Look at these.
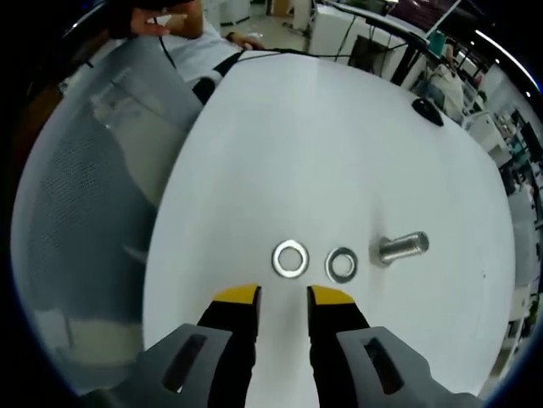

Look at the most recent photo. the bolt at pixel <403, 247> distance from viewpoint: 122 mm
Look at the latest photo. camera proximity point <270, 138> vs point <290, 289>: point <290, 289>
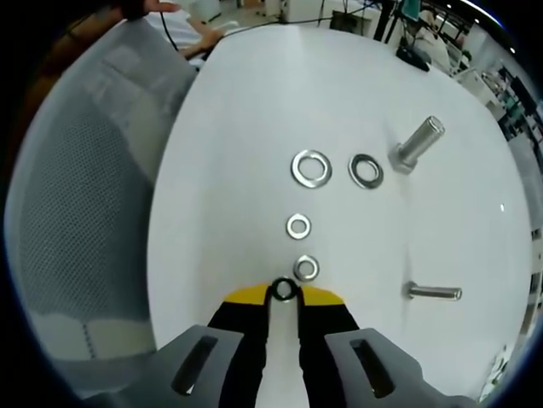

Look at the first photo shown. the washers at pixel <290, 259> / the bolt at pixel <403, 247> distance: 103 mm
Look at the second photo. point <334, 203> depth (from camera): 139 mm
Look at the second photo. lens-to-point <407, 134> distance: 160 mm
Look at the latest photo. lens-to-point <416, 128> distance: 164 mm
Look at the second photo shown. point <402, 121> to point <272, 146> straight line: 171 mm
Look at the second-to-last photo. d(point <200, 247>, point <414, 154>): 333 mm
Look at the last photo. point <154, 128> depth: 177 mm
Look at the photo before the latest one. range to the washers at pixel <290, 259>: 162 mm
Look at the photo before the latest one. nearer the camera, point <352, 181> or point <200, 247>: point <200, 247>
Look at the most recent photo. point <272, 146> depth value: 157 mm
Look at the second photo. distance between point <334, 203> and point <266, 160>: 67 mm
